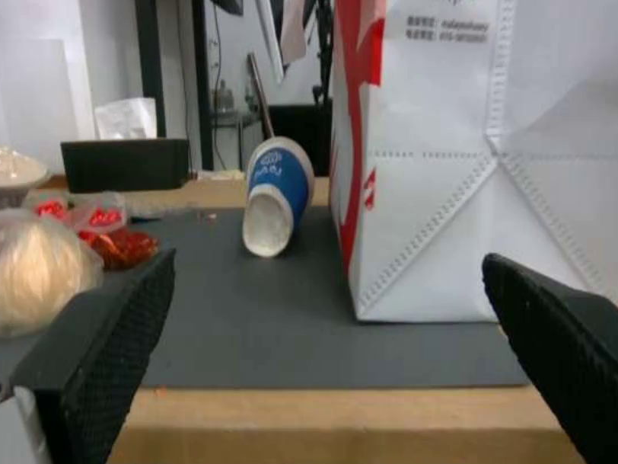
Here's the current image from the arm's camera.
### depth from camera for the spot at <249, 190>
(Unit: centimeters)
42.8cm

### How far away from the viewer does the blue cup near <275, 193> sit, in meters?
0.393m

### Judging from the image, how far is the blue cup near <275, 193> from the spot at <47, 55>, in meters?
0.652m

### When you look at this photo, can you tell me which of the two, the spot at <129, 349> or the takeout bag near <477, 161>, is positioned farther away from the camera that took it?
The takeout bag near <477, 161>

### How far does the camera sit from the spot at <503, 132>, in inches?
9.8in

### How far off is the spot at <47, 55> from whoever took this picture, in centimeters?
73.2cm

